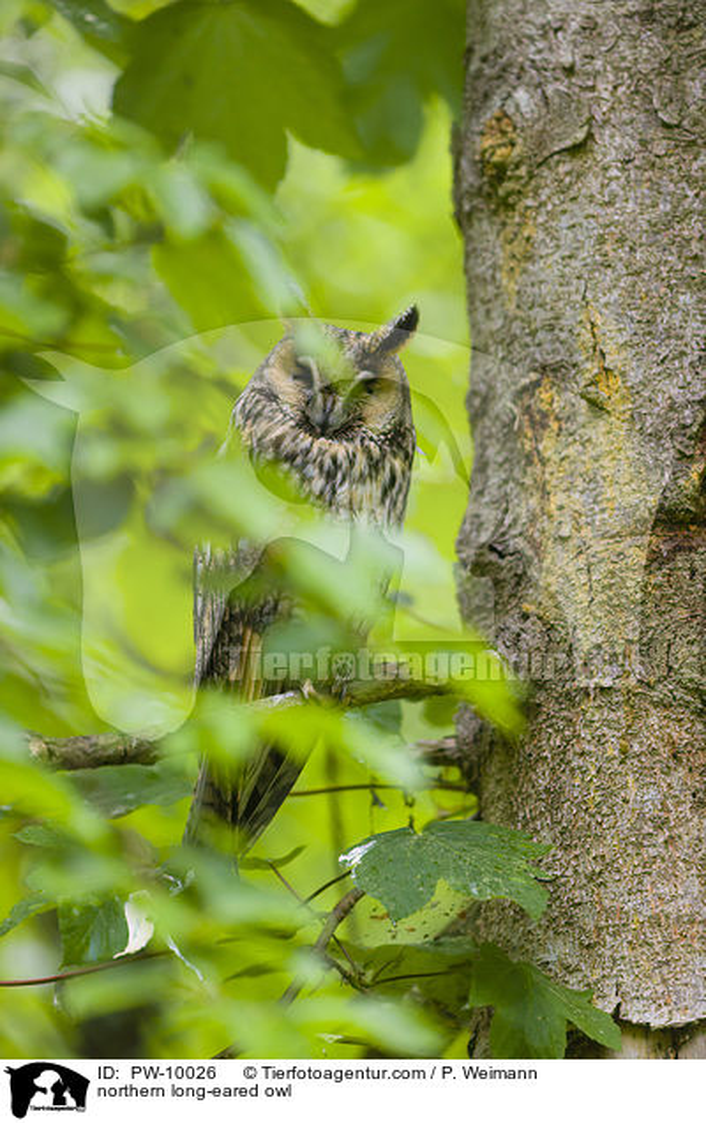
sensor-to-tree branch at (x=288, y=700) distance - 0.811 m.
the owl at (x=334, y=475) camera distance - 0.913 m.
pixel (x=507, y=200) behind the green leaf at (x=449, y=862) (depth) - 0.248 m.
